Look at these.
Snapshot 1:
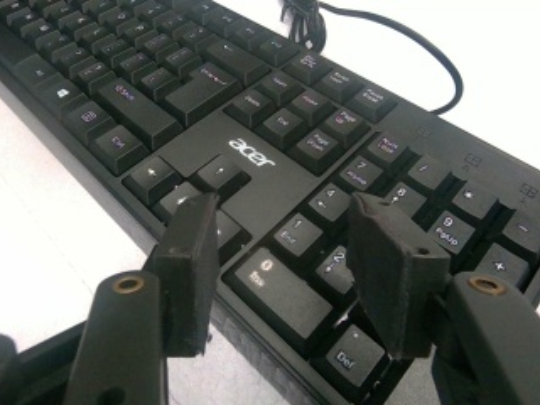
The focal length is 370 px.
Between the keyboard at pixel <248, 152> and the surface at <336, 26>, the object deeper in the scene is the surface at <336, 26>.
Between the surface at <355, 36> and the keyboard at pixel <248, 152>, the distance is 14.0 cm.
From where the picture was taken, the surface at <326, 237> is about 13.2 cm away.
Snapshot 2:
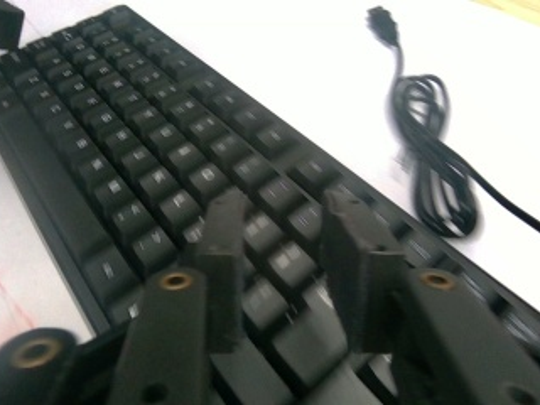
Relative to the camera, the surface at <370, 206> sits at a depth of 15.9 cm.
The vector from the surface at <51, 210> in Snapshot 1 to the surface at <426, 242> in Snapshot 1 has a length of 15.0 cm.
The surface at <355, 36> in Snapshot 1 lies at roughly 24.3 cm from the camera.
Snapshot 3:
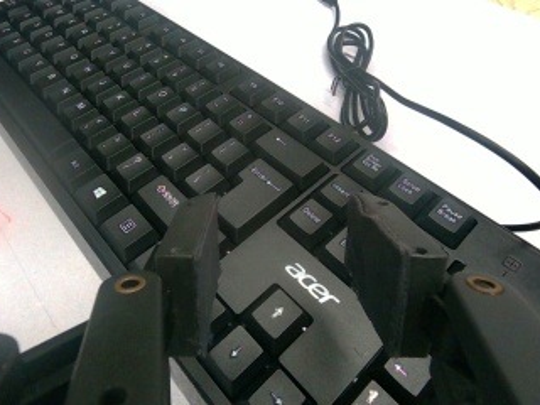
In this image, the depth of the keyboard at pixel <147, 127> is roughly 18.3 cm.
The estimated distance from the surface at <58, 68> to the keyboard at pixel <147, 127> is 8.8 cm.
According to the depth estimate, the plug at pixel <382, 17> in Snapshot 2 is 28.1 cm from the camera.
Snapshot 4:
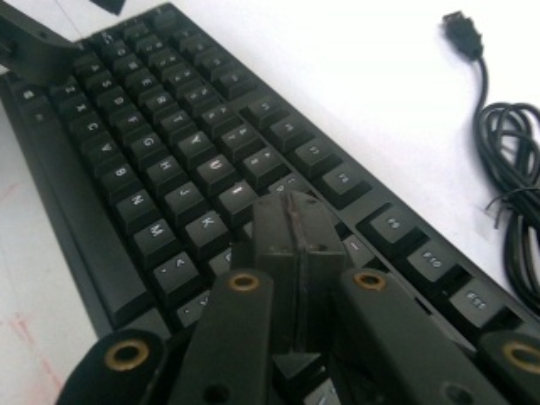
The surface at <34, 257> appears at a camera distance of 16.3 cm.
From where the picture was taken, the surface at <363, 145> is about 19.8 cm away.
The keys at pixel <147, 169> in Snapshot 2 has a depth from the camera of 17.3 cm.
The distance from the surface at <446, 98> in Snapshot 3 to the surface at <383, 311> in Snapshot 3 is 19.7 cm.
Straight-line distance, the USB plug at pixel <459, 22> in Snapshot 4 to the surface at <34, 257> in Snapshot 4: 28.7 cm.
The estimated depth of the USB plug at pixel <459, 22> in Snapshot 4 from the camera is 24.7 cm.
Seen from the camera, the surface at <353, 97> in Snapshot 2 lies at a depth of 23.8 cm.
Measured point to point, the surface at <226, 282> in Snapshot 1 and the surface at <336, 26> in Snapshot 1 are 20.2 cm apart.
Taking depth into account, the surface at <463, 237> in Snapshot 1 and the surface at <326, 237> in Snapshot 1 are 4.8 cm apart.
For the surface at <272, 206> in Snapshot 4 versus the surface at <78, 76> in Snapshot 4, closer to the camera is the surface at <272, 206> in Snapshot 4.
